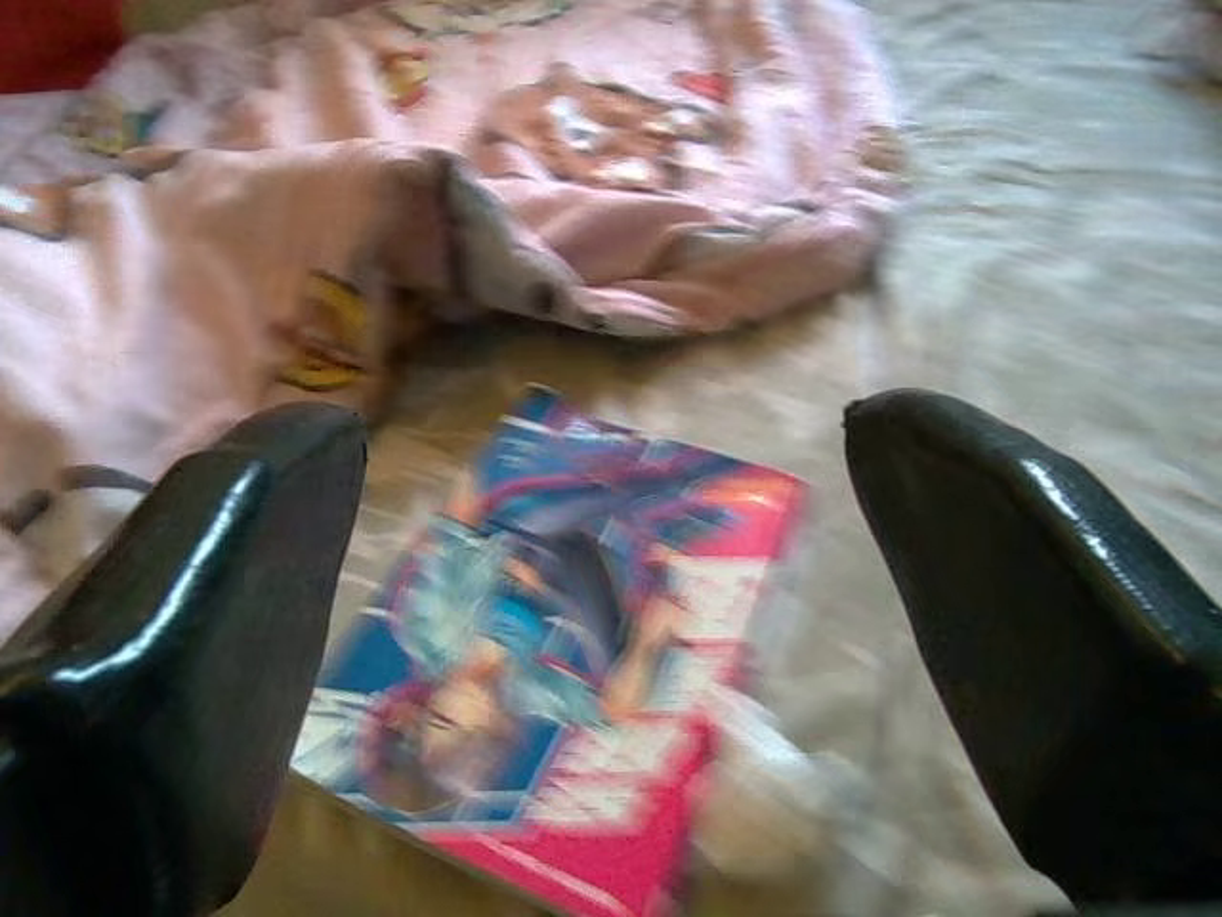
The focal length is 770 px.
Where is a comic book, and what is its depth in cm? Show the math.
Pixel: (506, 707)
Edge pixels: (381, 589), (705, 704)
Size in pixels = sqrt((705 - 381)**2 + (704 - 589)**2) = 344 px
True size ~ 13.7 cm
Depth = focal length * true size / size in pixels = 770 * 13.7 / 344 = 30.7 cm
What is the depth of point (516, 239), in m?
0.382
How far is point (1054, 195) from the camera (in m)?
0.561
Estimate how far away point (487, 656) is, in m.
0.296
